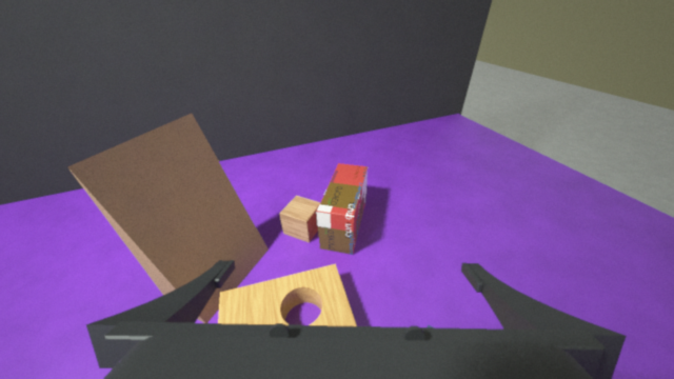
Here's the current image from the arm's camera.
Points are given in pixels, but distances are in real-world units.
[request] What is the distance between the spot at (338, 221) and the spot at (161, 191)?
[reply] Roughly 19.4 cm
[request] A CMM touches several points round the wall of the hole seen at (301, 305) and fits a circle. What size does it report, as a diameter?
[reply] Roughly 4.4 cm
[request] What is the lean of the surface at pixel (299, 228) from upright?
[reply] Roughly 0°
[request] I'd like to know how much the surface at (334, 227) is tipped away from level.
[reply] Roughly 90°
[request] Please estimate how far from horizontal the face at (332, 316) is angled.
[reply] Roughly 0°
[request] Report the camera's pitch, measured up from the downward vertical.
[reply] Roughly 53°
